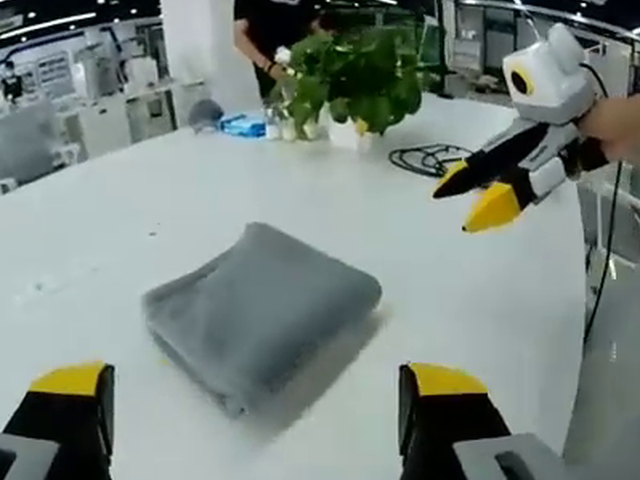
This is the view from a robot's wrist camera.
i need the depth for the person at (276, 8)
Roughly 1405 millimetres from the viewpoint.

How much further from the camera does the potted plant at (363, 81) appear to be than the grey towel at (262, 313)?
Looks like 387 millimetres.

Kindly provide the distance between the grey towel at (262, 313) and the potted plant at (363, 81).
They're about 584 millimetres apart.

